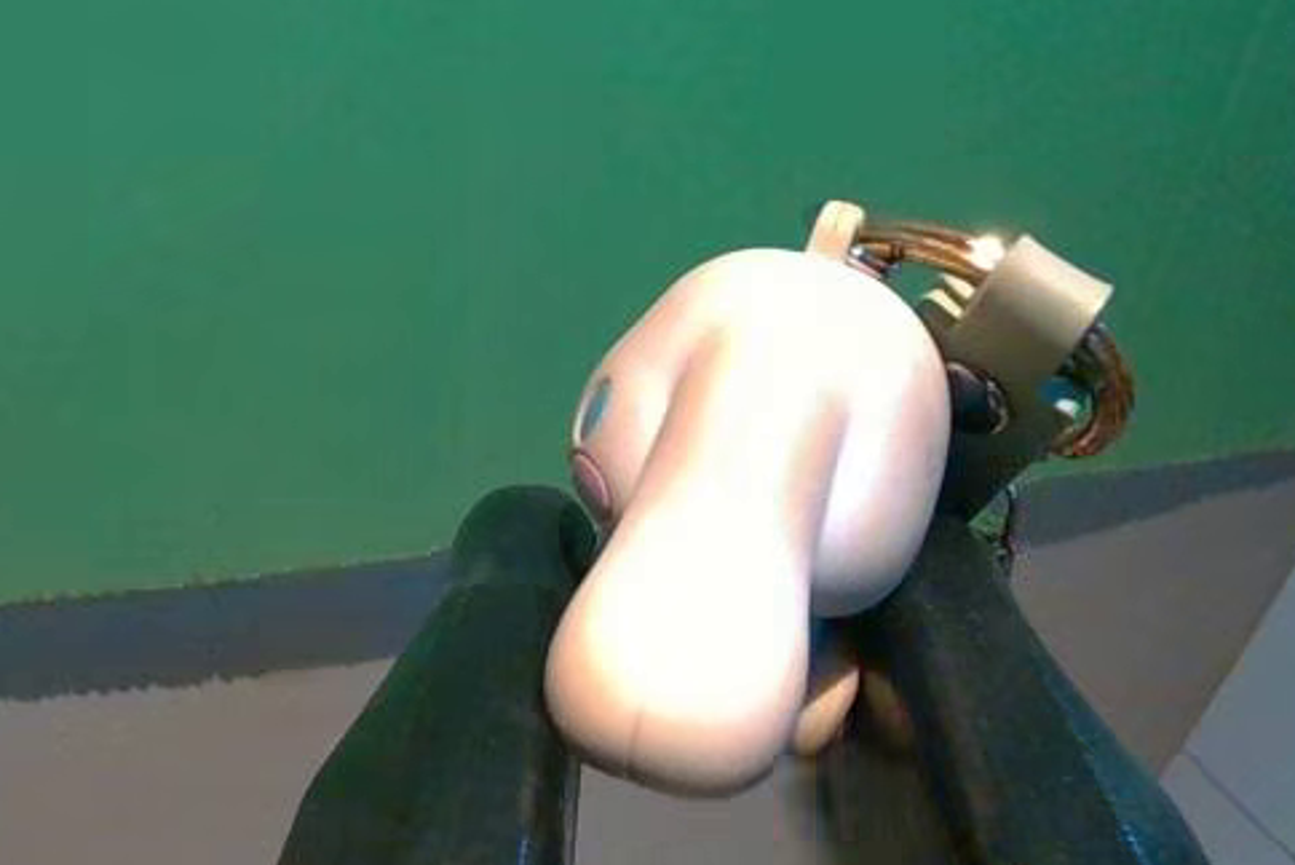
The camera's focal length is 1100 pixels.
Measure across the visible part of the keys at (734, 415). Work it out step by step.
Physical span: about 2.6 cm
Endpoints: (637, 324), (902, 574)
Apparent span = sqrt((902 - 637)^2 + (574 - 324)^2) = 364 px
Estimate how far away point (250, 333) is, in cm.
27.6
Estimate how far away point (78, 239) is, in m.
0.249
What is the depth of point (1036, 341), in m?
0.081
